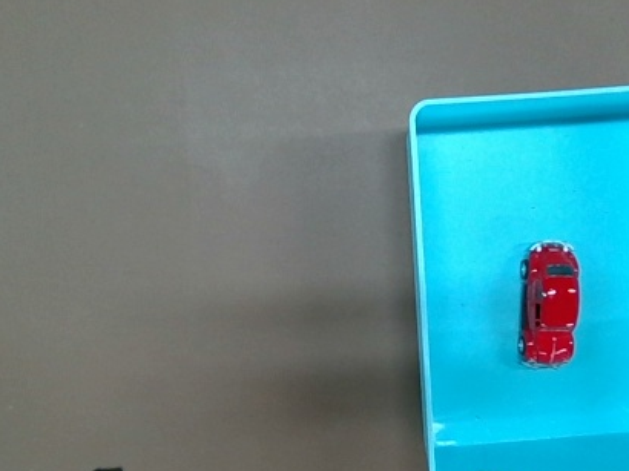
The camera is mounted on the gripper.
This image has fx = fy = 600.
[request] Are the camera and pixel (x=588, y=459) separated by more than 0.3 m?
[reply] Yes.
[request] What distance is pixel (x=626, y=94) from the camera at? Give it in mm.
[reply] 439 mm.
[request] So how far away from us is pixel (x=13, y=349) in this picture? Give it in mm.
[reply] 555 mm.
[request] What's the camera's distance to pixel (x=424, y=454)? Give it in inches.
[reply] 21.5 in.
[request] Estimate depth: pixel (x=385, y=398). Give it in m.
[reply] 0.543 m.
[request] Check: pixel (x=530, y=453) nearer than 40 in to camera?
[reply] Yes.
